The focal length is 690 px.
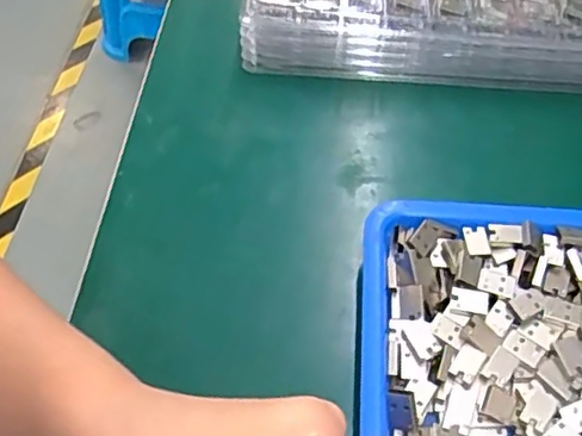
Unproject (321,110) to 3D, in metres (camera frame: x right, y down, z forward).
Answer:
(0.020, -0.072, 0.451)

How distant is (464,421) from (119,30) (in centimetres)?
145.7

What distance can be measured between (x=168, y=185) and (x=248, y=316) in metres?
0.099

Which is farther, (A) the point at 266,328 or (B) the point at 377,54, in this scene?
(B) the point at 377,54

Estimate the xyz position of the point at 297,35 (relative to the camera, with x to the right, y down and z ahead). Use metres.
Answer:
(0.004, -0.120, 0.442)

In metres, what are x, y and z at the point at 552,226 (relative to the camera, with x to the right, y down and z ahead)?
(0.138, 0.005, 0.355)

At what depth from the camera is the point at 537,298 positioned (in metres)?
0.333

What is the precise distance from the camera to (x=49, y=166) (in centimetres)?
143.9

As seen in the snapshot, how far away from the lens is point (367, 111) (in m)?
0.448

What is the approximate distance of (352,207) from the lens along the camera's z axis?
0.396m

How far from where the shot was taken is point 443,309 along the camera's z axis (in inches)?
13.25

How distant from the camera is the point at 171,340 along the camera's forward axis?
34.9 cm

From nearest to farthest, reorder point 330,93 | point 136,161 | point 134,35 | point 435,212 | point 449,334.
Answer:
1. point 449,334
2. point 435,212
3. point 136,161
4. point 330,93
5. point 134,35

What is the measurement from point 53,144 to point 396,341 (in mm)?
1266

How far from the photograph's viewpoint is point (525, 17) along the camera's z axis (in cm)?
43.6

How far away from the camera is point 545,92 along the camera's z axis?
0.444 meters

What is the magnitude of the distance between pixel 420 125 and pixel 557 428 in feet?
0.678

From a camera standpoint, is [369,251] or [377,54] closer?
[369,251]

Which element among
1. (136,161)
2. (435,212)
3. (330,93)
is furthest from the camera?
(330,93)

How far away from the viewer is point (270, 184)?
408 mm

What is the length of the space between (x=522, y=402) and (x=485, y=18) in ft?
0.817

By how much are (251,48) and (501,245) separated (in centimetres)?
21.1

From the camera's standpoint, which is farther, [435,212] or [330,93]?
[330,93]
